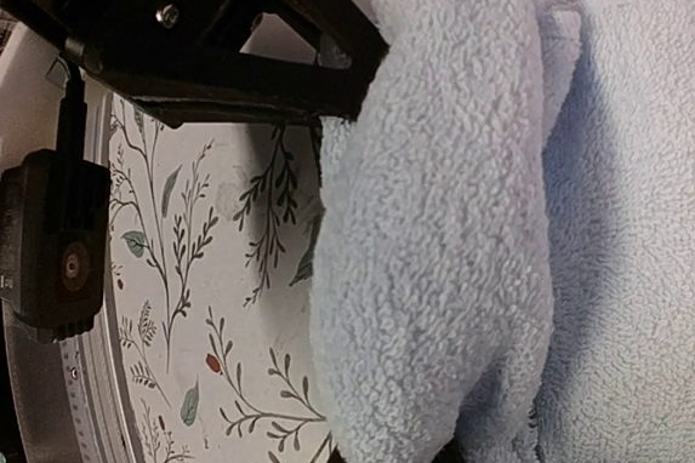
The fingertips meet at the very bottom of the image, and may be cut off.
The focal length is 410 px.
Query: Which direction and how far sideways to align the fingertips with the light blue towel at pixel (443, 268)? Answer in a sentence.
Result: My estimate is 0.3 inches right.
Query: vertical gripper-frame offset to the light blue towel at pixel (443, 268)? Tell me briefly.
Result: Looks like 2.0 inches up.
